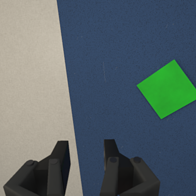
Depth of the point at column 146, row 109 from the viewer? Measure in mm.
=> approximately 368 millimeters
What's the camera's distance to the tile at column 168, row 90? Measure in mm.
=> approximately 340 millimeters
What is the distance between the camera and the point at column 118, row 44? Measure in mm.
=> approximately 356 millimeters
